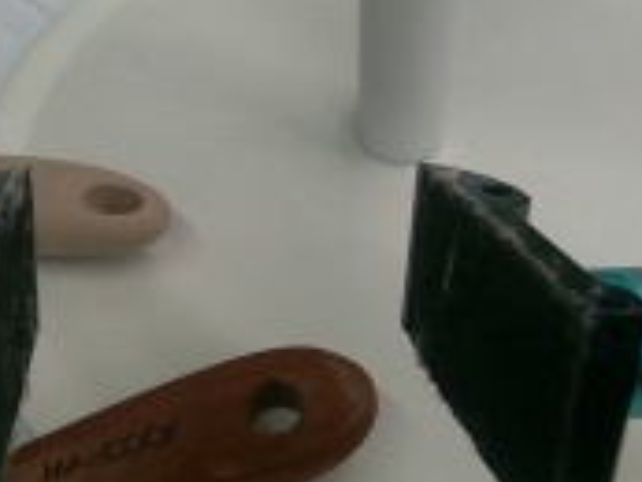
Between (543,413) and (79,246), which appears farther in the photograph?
(79,246)

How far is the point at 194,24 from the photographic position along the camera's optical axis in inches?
8.52

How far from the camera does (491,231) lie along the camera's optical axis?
3.56 inches

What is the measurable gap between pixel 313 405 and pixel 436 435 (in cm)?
2.6

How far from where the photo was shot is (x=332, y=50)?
0.209 m

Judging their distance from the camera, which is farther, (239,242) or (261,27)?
(261,27)

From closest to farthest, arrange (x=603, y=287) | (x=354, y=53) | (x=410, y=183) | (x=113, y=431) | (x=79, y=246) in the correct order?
1. (x=603, y=287)
2. (x=113, y=431)
3. (x=79, y=246)
4. (x=410, y=183)
5. (x=354, y=53)

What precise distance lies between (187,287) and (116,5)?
9.7 cm

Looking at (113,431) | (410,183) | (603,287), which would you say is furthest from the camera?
(410,183)

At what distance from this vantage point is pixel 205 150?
7.54 inches

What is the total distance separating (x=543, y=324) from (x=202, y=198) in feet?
0.371

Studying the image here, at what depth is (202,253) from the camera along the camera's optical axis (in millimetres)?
175

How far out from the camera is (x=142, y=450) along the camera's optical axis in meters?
0.136

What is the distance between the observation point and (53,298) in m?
0.169

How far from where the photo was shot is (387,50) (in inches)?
6.39

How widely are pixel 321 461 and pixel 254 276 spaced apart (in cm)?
4.7

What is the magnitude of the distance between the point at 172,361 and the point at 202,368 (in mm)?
18

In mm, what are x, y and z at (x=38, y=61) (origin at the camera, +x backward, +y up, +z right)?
(-210, 50, -77)

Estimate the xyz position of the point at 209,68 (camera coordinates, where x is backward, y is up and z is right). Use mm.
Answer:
(-207, 45, -29)

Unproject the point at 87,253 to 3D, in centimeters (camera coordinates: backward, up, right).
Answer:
(-16.5, -0.3, -4.9)

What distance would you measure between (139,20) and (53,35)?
25 millimetres

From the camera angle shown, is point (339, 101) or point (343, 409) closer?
point (343, 409)

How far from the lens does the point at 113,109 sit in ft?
0.656
